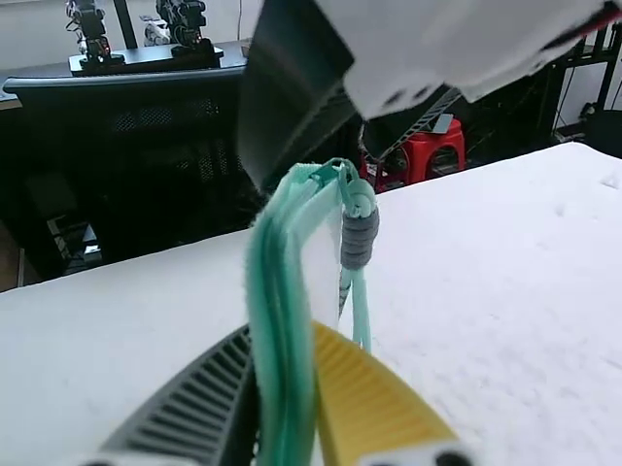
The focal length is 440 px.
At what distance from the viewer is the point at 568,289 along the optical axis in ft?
1.308

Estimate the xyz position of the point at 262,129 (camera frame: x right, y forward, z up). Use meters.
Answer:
(-0.013, 0.114, 0.027)

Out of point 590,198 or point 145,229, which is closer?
point 590,198

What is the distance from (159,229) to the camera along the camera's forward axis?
0.692 meters

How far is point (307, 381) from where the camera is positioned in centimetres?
10.8

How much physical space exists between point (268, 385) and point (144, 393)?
27.1 centimetres

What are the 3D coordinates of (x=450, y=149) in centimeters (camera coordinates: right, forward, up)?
(56.1, 178.2, 34.6)

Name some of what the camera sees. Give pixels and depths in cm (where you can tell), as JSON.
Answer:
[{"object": "red stool", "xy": [427, 155], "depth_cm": 172.3}, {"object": "pouch", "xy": [278, 290]}, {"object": "dark chair", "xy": [146, 155], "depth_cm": 59.9}]

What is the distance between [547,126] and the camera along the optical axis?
1.986 meters

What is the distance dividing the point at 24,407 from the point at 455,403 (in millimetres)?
318

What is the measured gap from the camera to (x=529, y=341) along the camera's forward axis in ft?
1.156

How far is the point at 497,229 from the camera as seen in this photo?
0.482m

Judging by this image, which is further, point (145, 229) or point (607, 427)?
point (145, 229)

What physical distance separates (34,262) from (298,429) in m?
1.506

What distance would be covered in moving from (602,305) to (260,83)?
393 mm

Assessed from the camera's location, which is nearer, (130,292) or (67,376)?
(67,376)

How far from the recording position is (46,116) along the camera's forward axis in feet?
1.663

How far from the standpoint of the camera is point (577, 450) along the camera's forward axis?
0.279m
